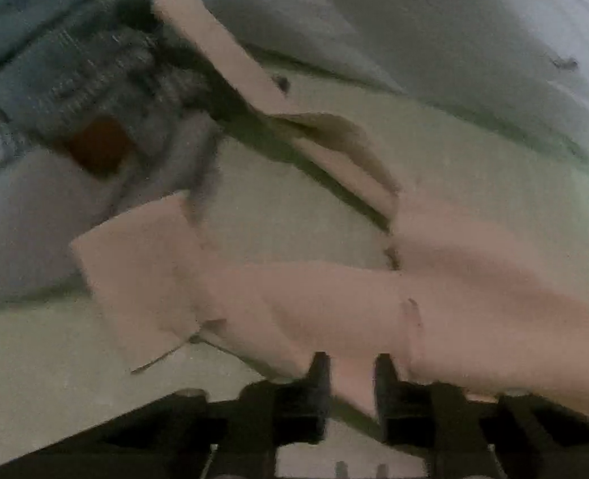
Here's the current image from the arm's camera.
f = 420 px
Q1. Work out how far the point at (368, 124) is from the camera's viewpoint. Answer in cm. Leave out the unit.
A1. 46.9

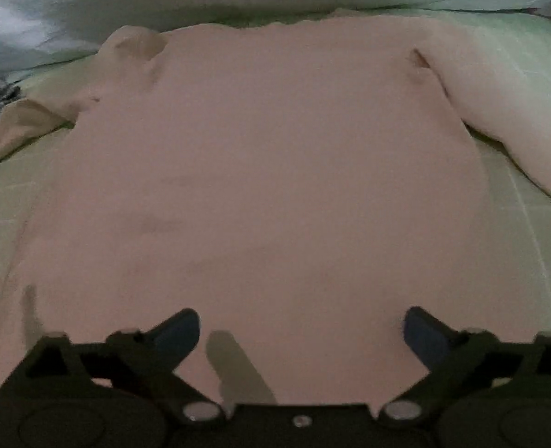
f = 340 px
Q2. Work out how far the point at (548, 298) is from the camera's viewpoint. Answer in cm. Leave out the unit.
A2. 13.7

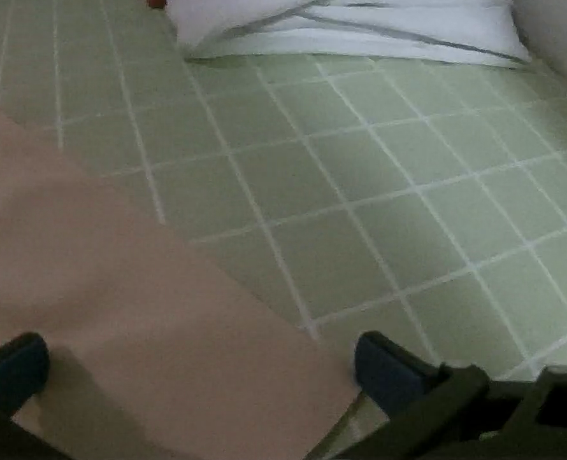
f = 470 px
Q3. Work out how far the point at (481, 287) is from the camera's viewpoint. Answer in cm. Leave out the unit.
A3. 18.7

